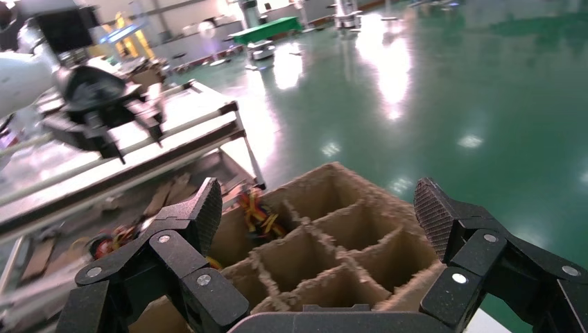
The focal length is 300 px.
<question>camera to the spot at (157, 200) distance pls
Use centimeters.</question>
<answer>159.5 centimeters.</answer>
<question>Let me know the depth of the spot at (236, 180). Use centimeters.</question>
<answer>161.1 centimeters, roughly.</answer>
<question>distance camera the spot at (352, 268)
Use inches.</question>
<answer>Roughly 13.9 inches from the viewpoint.</answer>
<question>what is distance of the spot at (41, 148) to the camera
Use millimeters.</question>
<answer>I'd say 1343 millimeters.</answer>
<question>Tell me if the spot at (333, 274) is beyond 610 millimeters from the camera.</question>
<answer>No.</answer>
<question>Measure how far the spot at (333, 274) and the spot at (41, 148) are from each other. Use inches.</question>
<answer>They're about 61.4 inches apart.</answer>
